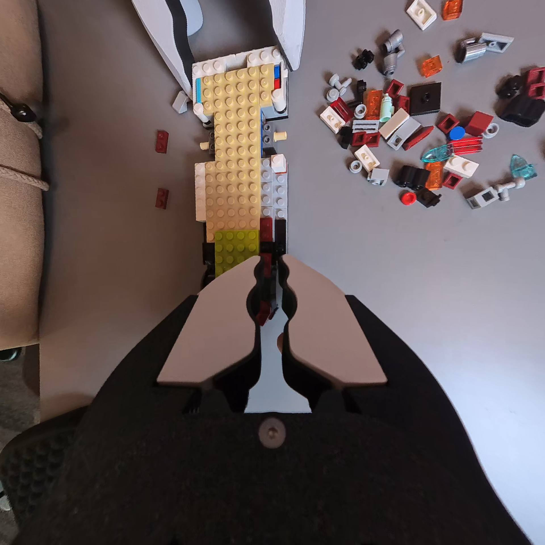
Measured in 3D, the distance from the point at <297, 31> to the point at <345, 260> is 13.9 centimetres.
Looking through the camera, the point at <508, 468> is about 14.7 centimetres away.
Of the point at <297, 31> and the point at <46, 343>, the camera is closer to the point at <297, 31>.
